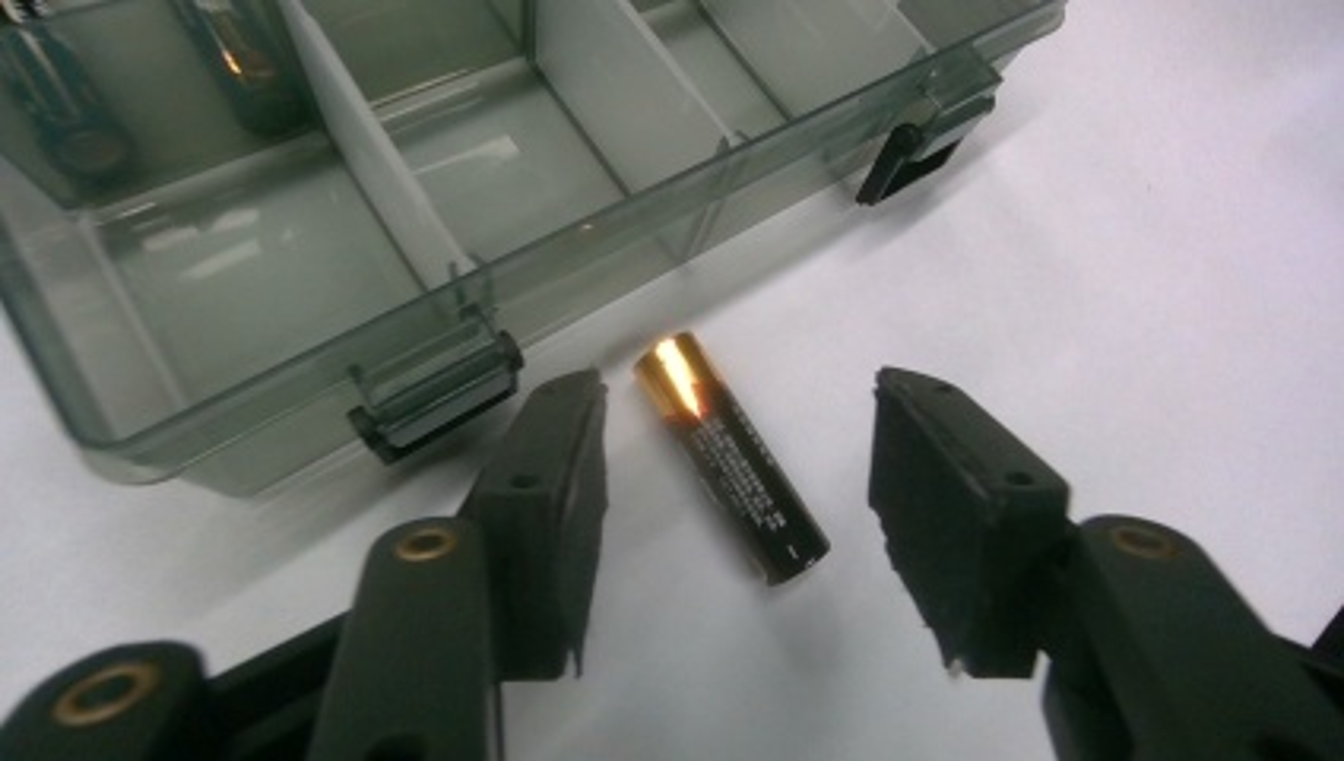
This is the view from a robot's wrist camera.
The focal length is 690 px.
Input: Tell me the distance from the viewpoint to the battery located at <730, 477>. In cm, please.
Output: The battery located at <730, 477> is at a depth of 12.7 centimeters.
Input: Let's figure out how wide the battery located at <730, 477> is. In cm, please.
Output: Width-wise, the battery located at <730, 477> comes in at 1.3 centimeters.
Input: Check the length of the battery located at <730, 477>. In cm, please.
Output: Judging from the image, the battery located at <730, 477> is about 5.0 centimeters long.
